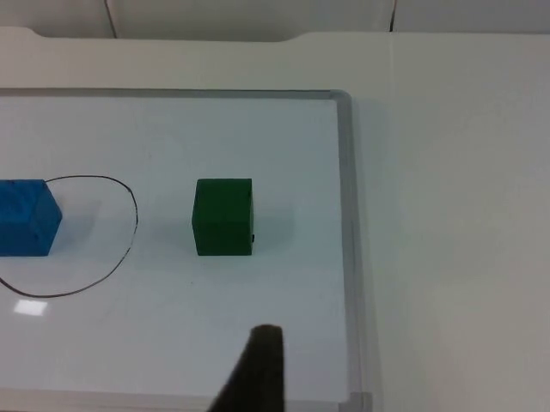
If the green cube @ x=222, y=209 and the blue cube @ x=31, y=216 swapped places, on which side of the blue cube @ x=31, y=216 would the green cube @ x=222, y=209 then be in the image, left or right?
left
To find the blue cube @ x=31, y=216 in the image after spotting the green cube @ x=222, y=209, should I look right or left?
left
